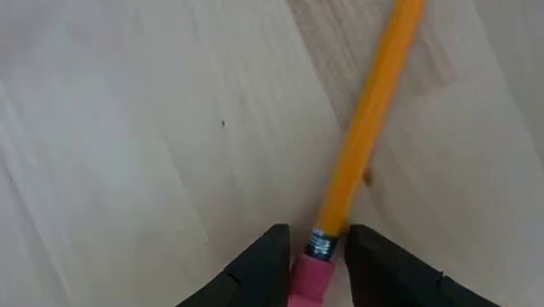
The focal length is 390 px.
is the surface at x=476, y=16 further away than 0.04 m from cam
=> Yes
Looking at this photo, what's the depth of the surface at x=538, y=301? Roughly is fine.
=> About 0.10 m
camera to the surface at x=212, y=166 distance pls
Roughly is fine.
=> About 0.10 m
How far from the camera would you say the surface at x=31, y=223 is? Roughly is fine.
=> About 0.11 m
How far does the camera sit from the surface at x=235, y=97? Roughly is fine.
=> About 0.10 m
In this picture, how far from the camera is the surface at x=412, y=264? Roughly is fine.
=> About 0.08 m
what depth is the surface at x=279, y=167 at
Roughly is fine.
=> About 0.10 m
